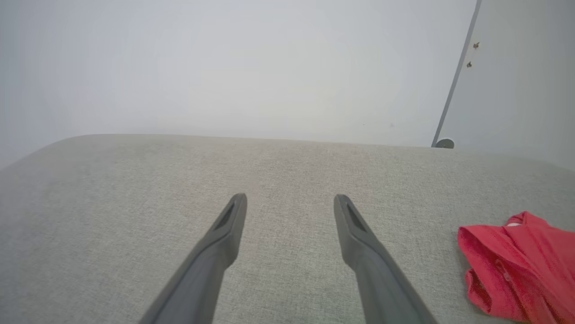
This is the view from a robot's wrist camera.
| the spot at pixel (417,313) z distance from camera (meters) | 0.055 |
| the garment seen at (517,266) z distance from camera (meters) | 0.151 |
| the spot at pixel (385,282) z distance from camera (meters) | 0.064 |
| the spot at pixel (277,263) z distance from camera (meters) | 0.199 |
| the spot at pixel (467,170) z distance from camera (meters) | 0.307 |
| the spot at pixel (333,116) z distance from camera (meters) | 0.556 |
